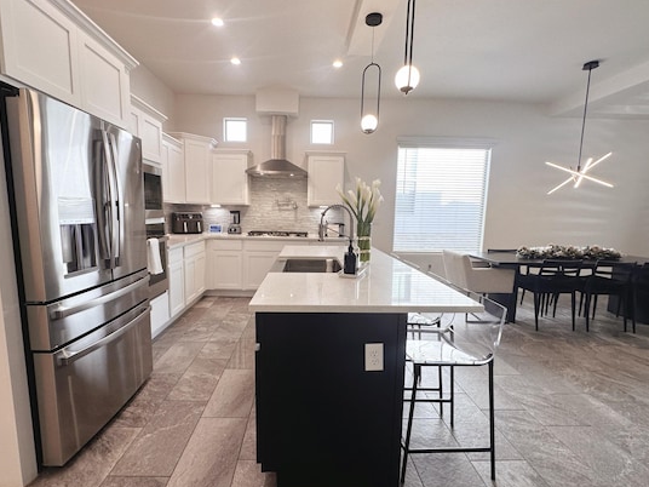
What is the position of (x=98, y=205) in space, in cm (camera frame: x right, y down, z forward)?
(-130, -22, 172)

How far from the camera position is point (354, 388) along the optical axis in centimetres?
144

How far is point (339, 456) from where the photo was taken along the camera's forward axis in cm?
146

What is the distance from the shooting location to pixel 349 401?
1.45 meters

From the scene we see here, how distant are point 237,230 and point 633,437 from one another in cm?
478

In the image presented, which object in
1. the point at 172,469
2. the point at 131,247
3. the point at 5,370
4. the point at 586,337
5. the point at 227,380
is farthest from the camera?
the point at 586,337

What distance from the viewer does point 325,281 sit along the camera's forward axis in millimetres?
1771

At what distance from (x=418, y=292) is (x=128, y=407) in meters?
2.10

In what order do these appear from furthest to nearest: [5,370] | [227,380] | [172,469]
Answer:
[227,380], [172,469], [5,370]

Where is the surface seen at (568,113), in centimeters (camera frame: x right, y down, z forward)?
(379, -203, 508)

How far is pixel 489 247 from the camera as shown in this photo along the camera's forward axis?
553cm

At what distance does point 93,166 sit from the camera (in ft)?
5.52

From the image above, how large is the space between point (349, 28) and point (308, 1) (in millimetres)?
517

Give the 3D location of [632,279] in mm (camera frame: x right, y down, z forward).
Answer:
(3660, 432, 3869)

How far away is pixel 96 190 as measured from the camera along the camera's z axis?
5.59ft

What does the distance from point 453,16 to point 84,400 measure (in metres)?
4.03

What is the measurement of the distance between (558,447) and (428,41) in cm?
363

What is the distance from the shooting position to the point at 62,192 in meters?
1.48

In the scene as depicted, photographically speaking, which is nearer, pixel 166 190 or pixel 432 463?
pixel 432 463

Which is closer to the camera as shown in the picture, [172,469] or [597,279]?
[172,469]

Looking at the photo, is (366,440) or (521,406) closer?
(366,440)

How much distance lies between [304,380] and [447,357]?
0.76m

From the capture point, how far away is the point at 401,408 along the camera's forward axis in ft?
4.76
